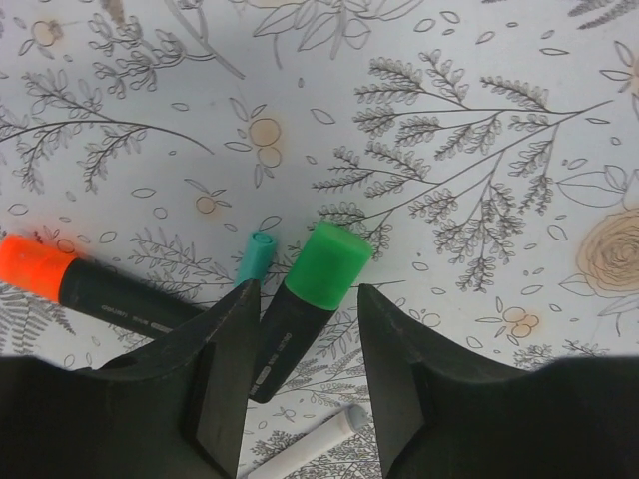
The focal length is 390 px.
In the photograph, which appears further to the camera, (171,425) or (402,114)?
(402,114)

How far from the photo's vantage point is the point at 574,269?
0.164 meters

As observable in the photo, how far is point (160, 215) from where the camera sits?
17.8 centimetres

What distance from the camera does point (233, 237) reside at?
17.8 centimetres

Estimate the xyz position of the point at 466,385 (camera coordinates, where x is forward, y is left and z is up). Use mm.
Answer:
(46, -18, -17)

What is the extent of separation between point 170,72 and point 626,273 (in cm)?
20.4

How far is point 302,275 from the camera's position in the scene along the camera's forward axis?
0.536 feet

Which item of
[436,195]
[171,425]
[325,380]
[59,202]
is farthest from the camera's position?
[325,380]

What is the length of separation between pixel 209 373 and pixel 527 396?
58 mm

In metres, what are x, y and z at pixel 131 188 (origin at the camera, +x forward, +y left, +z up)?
(0.174, 0.080, 0.025)

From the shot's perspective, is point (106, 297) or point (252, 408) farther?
point (252, 408)

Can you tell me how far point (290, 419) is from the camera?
22.1cm

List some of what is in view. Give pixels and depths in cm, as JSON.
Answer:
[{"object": "green cap", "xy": [324, 264], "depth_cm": 15.9}, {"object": "orange cap", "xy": [35, 267], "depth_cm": 18.0}, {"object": "small teal cap", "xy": [255, 256], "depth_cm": 17.1}, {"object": "thin white pen", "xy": [319, 439], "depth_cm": 22.1}]

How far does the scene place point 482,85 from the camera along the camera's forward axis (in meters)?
0.140

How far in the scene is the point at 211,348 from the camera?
0.273 ft

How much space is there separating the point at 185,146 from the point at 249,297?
0.076m

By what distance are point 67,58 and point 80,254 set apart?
9.0cm

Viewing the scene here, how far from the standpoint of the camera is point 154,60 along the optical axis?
0.493 feet
